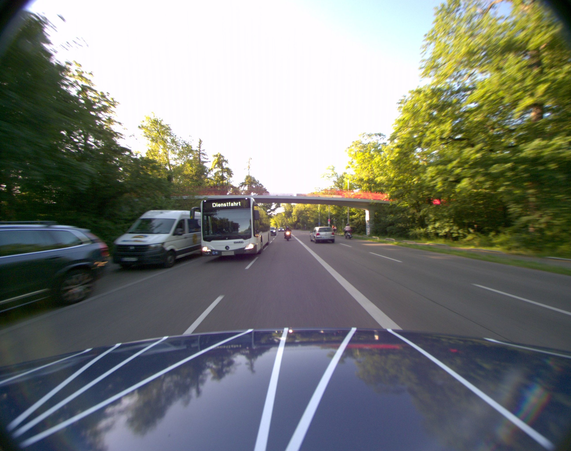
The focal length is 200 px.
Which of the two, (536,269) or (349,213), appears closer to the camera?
(536,269)

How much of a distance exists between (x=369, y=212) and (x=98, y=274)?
103 ft

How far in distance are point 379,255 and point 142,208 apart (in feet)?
53.4

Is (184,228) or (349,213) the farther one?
(349,213)

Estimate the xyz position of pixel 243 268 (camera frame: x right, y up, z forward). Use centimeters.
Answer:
(-175, -168, 818)

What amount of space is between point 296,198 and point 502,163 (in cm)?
2102

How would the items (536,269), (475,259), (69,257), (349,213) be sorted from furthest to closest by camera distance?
(349,213) → (475,259) → (536,269) → (69,257)

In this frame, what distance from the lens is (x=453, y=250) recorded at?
1201 centimetres

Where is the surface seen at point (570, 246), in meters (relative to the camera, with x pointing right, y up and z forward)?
(12.69, -0.84, 8.98)

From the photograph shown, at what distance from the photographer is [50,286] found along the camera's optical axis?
13.0 feet

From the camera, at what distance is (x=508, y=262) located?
293 inches

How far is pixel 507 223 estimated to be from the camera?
55.8 feet

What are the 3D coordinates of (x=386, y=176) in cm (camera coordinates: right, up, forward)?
(1190, 615, 2385)

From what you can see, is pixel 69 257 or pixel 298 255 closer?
pixel 69 257

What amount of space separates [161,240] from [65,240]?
11.5 feet

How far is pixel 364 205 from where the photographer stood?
100 ft

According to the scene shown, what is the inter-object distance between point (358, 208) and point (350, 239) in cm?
1809

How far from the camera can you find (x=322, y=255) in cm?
1099

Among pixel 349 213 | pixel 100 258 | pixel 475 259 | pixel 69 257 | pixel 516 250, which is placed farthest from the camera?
pixel 349 213

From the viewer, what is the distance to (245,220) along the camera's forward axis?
9336 mm

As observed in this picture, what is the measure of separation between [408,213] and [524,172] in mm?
13049

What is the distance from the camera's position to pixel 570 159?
25.4 feet

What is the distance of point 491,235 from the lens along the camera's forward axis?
1522 centimetres
